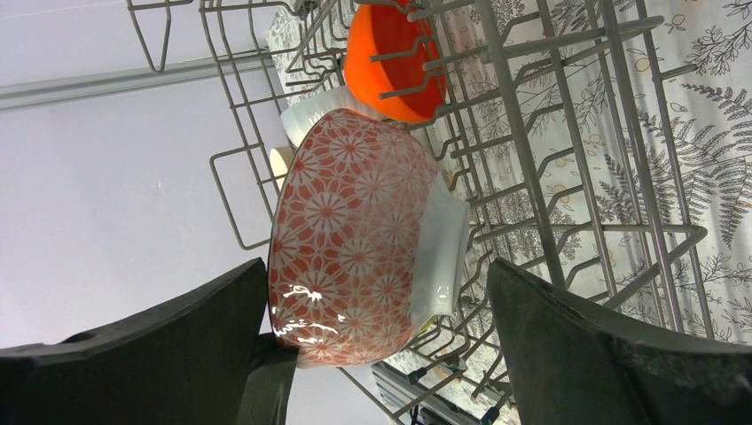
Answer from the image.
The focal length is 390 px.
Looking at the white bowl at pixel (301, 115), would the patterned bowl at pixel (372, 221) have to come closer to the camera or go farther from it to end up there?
Farther

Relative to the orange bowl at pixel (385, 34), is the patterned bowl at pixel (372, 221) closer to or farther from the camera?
Closer

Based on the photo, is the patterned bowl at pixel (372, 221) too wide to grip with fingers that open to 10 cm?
No

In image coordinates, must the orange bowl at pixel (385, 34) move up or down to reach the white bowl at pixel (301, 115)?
Down

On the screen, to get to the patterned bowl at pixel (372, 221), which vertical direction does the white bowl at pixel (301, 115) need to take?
Down

